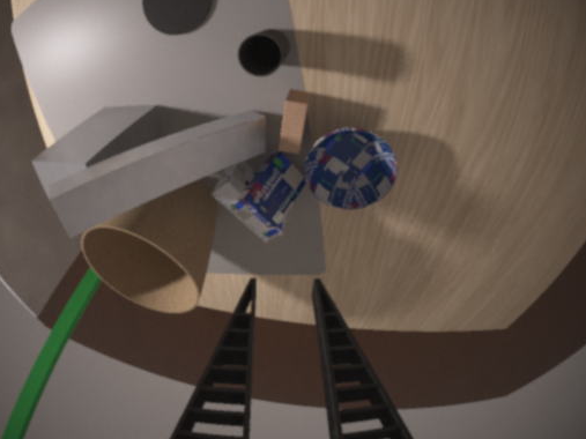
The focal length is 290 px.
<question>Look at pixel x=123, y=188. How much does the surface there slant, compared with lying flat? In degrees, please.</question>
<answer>around 49°</answer>
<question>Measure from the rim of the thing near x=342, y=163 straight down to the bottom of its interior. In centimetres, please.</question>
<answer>around 3.9 cm</answer>
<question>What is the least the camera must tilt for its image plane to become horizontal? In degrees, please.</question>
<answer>around 42°</answer>
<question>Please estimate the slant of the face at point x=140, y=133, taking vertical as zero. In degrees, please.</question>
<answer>around 0°</answer>
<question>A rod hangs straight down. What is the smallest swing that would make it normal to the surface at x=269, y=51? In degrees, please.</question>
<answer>around 0°</answer>
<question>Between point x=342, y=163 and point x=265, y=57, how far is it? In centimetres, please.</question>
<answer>around 16.0 cm</answer>
